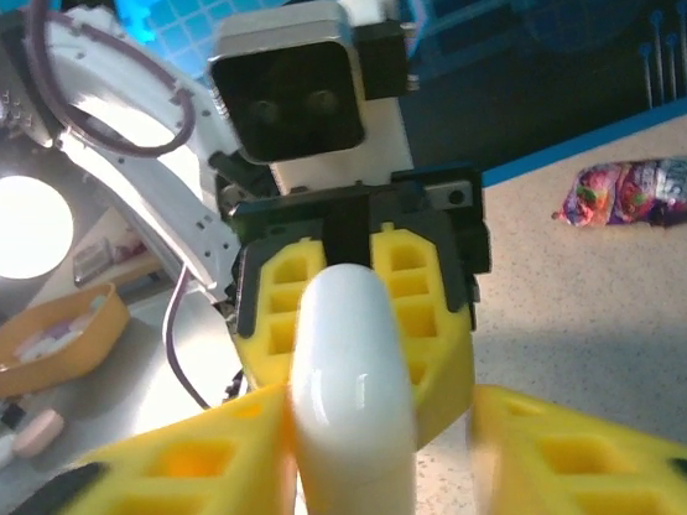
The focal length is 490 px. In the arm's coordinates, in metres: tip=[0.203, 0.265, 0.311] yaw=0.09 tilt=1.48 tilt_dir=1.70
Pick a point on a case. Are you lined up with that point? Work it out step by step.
Case: at (350, 374)
Spot straight below the gripper: (384, 410)
Offset right in the image ≈ 0.001 m
Offset up in the image ≈ -0.005 m (as if seen from straight overhead; perspective puts the point's pixel above the landing spot)
Image right, in the arm's axes = (cos(yaw), sin(yaw)) = (cos(0.09), sin(0.09)) = (0.996, 0.090)
Image up, in the arm's axes = (-sin(yaw), cos(yaw)) = (-0.090, 0.996)
Move = offset right × image right + offset up × image up = 0.001 × (0.996, 0.090) + (-0.005) × (-0.090, 0.996) = (0.001, -0.005) m
New position = tip + move = (0.203, 0.265) + (0.001, -0.005) = (0.204, 0.260) m
Distance to move = √(0.001² + (-0.005)²) = 0.005 m
Lined up (within 0.02 m)? 0.005 < 0.02, so yes
